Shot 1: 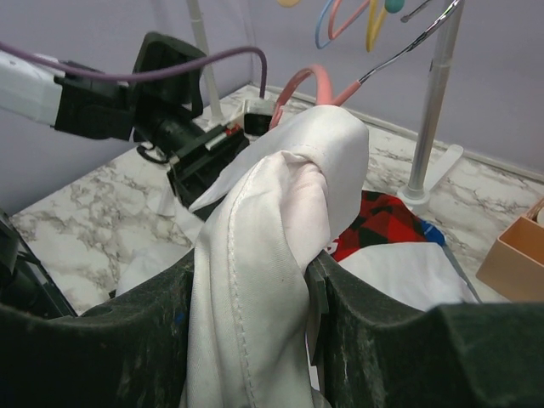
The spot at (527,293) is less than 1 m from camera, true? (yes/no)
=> Yes
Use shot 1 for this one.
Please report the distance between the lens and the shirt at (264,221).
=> 0.102 m, roughly.
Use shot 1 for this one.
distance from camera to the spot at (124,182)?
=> It's 0.733 m away.
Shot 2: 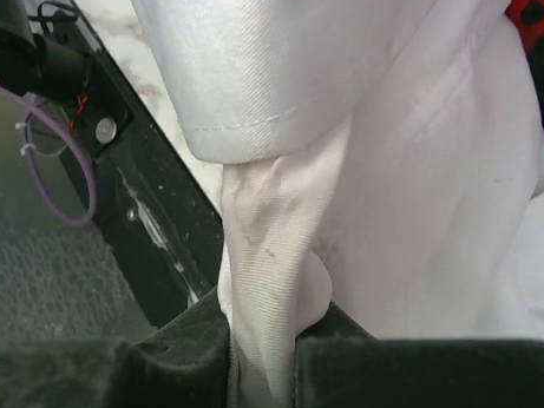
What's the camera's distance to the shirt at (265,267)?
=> Maybe 0.078 m.
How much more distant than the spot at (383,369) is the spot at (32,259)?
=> About 0.529 m further away.
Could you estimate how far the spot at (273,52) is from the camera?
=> It's 0.067 m away.
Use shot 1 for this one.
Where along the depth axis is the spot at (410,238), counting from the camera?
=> Looks like 0.406 m.
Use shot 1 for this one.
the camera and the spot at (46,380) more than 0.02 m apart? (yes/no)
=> Yes
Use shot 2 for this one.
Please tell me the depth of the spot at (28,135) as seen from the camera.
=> It's about 0.584 m away.
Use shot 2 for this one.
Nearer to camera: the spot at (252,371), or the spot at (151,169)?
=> The spot at (252,371) is nearer the lens.
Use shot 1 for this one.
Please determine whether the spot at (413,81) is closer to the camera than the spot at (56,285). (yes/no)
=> No
